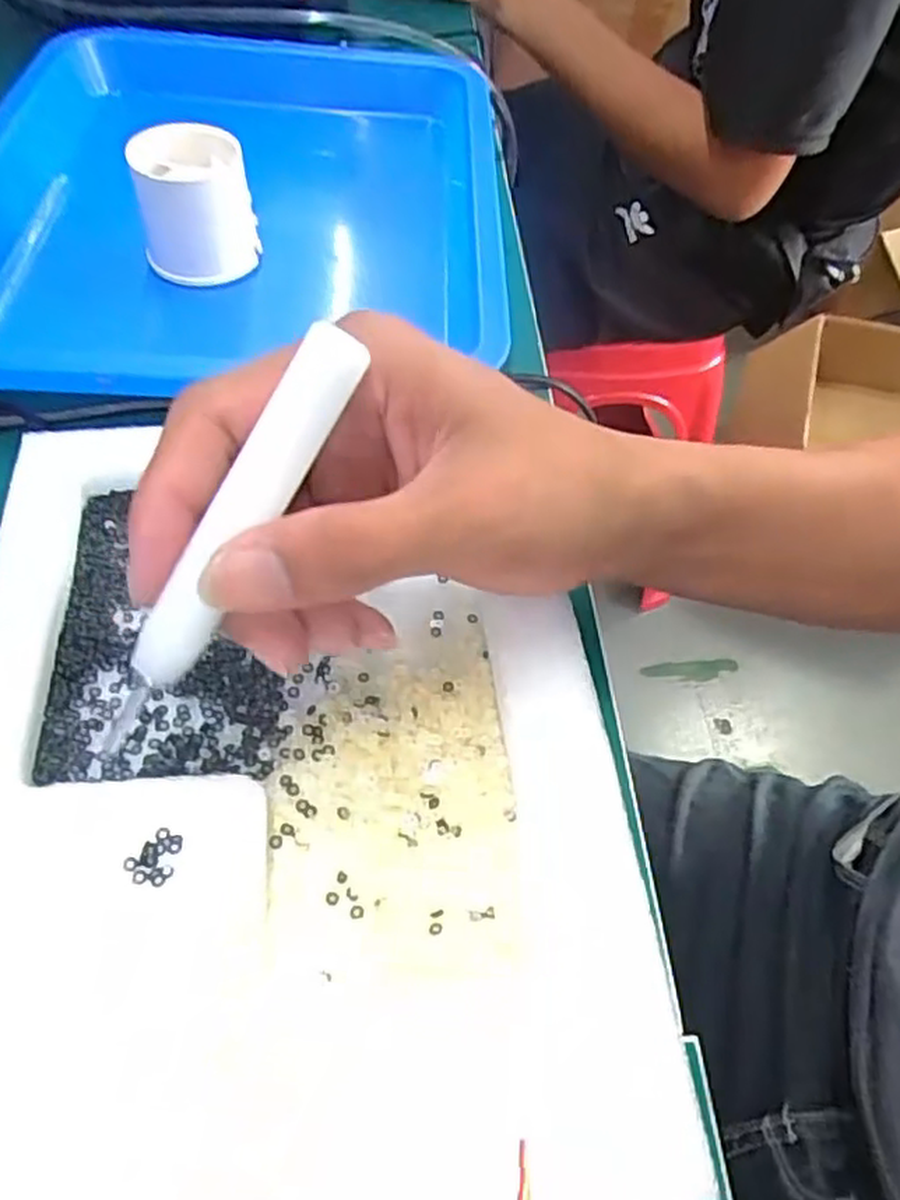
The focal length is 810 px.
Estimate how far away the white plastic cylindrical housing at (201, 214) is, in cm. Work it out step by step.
Endpoints: (177, 122), (214, 286)
Actual span ≈ 8.0 cm
Span in pixels = √((214 − 177)² + (286 − 122)²) = 168 px
Depth = focal length × actual span ÷ span in pixels = 810 × 8.0 ÷ 168 = 38.6 cm
